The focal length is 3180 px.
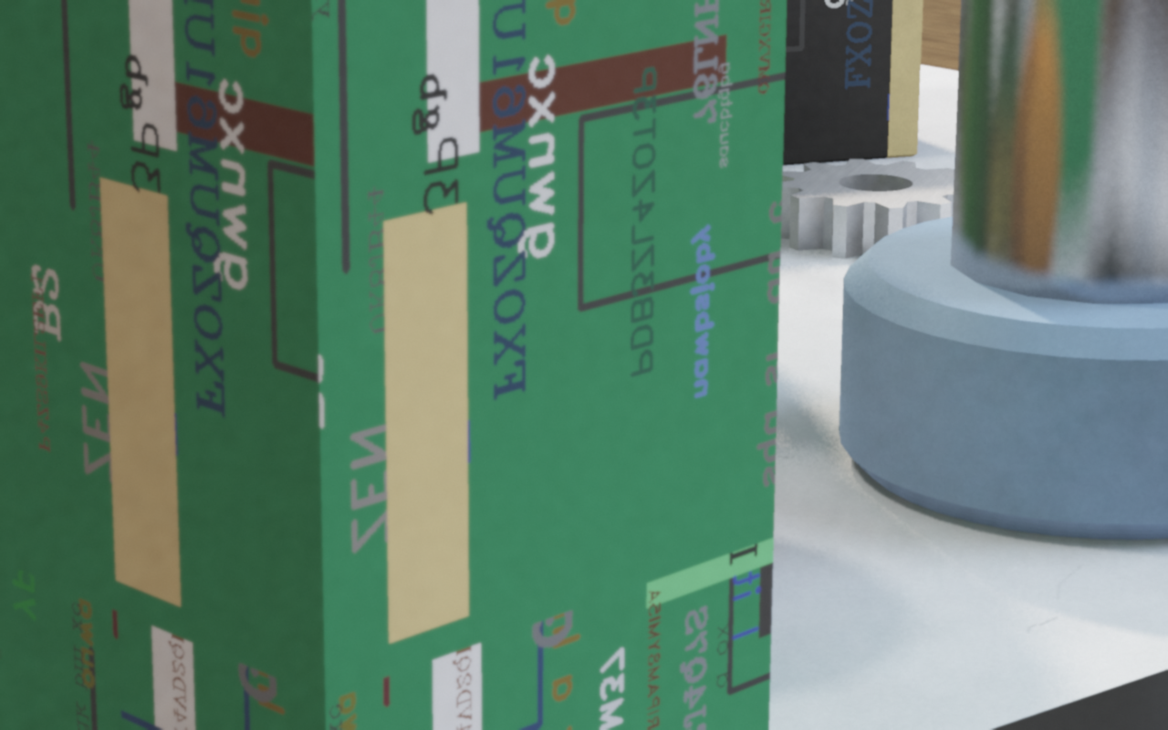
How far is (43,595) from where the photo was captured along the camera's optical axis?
0.314m

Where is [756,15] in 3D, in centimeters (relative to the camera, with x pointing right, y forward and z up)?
(1.7, 30.8, 3.4)

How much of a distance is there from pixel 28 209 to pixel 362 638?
54 mm

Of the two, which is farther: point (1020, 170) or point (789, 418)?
point (789, 418)

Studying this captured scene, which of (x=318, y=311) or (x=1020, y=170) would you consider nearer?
(x=318, y=311)

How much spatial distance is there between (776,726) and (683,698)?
0.377ft

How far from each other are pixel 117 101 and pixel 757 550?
0.082 m

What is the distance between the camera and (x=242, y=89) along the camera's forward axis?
0.905ft

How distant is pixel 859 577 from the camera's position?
1.607 feet

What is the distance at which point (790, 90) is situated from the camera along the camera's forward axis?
749 millimetres

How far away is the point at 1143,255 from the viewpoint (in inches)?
20.00

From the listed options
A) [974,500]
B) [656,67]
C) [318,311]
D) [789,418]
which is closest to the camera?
[318,311]

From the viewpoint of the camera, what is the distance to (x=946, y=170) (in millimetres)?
701

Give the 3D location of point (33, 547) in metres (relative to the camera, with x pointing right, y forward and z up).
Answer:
(-0.054, 0.314, -0.018)

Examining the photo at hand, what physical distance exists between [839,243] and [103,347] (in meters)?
0.388

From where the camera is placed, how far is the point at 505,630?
30.0cm

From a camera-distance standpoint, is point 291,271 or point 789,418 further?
point 789,418

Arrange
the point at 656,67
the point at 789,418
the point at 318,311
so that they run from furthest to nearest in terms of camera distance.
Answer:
the point at 789,418 → the point at 656,67 → the point at 318,311

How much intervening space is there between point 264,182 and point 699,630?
0.073 m

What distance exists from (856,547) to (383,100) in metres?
0.241

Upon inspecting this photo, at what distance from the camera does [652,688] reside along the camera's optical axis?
31.8 cm

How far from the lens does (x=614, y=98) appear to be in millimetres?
296

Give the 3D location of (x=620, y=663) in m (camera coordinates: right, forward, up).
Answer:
(0.004, 0.313, -0.029)
